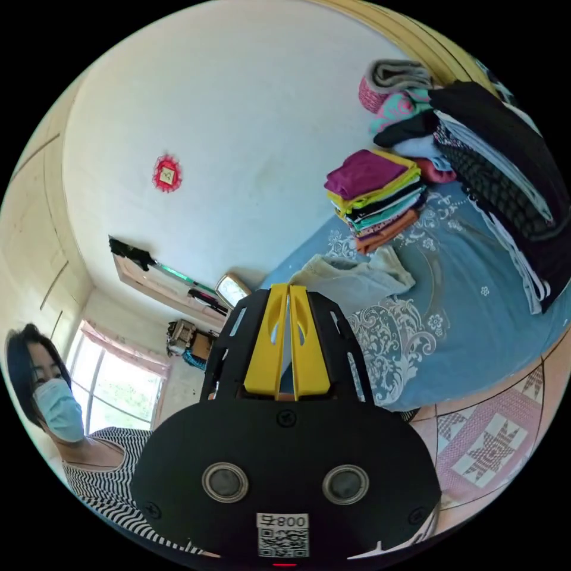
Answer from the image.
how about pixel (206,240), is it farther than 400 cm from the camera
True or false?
False.
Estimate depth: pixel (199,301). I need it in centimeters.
245.2 cm.
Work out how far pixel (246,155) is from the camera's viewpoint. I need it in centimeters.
101.9 cm.
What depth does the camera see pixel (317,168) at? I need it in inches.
42.1 in.
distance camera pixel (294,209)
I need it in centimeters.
137.3 cm.
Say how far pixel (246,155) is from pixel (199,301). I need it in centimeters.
217.2 cm.
